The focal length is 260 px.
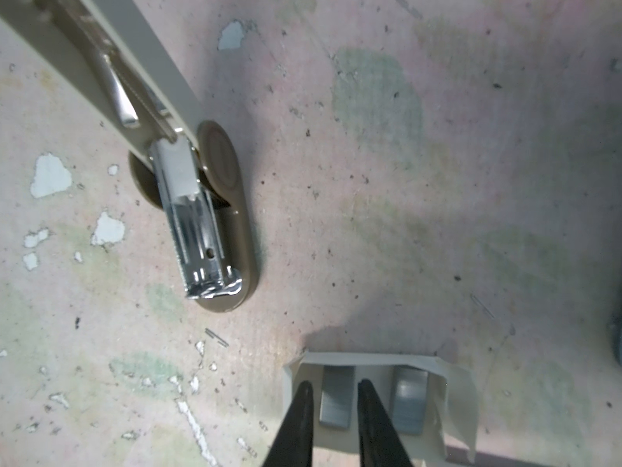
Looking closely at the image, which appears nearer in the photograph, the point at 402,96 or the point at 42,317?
the point at 402,96

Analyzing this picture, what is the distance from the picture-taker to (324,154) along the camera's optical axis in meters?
0.108

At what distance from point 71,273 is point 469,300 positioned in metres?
0.174

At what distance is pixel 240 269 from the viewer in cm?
10.3

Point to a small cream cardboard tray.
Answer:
(457,388)

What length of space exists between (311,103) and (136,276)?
0.104 metres

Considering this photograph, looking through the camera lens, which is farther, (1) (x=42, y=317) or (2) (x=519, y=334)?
(1) (x=42, y=317)

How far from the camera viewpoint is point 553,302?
0.094 m

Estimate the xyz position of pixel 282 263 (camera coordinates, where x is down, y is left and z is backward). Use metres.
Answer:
(0.012, 0.011, -0.112)

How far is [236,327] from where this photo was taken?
0.116 metres

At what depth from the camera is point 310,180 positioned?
0.109 metres

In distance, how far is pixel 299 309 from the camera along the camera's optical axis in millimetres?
111

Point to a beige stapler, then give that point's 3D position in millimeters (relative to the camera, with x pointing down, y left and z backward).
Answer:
[211, 226], at (-2, 35, -97)

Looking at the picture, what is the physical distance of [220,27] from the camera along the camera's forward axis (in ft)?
0.374

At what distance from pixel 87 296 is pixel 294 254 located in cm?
9.8

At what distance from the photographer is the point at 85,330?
0.128 m

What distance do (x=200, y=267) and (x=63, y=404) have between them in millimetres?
105

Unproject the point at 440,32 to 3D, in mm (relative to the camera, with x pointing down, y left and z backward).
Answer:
(-71, -50, -99)
